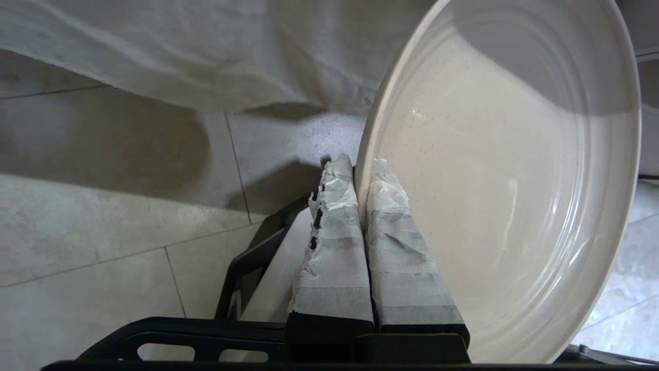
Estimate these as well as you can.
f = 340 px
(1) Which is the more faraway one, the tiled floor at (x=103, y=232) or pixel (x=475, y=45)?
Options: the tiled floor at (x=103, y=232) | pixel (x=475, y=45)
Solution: the tiled floor at (x=103, y=232)
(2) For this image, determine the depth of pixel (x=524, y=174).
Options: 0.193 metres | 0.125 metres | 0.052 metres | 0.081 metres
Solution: 0.193 metres
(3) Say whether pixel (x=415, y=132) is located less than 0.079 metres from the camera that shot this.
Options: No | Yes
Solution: No
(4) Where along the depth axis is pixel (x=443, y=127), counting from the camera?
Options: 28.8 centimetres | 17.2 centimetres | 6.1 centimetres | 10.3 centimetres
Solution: 17.2 centimetres
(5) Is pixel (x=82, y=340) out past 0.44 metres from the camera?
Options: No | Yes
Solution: Yes
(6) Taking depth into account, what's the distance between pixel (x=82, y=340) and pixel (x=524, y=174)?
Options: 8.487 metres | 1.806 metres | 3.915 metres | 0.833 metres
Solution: 0.833 metres
